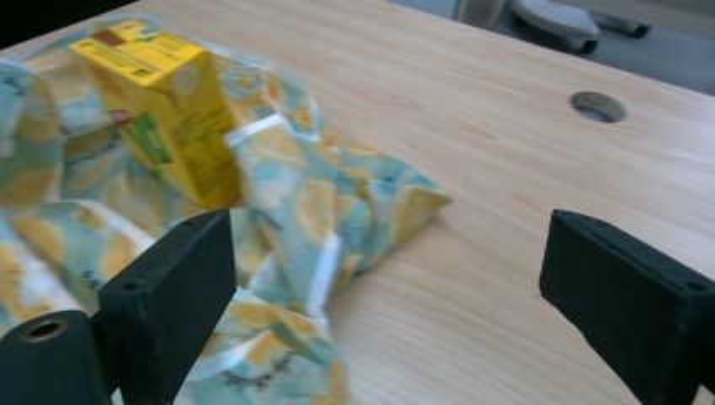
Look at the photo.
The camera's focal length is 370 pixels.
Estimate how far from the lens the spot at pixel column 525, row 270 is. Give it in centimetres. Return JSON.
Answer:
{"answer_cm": 22.7}
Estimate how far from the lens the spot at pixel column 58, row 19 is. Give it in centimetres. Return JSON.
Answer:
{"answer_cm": 53.1}
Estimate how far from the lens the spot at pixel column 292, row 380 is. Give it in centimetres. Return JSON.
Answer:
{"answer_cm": 16.1}
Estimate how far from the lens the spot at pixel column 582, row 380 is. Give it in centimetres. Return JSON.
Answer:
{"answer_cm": 18.6}
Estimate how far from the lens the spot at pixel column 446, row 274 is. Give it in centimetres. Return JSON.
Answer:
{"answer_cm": 22.5}
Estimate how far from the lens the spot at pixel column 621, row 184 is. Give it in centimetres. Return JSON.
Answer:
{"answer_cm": 27.6}
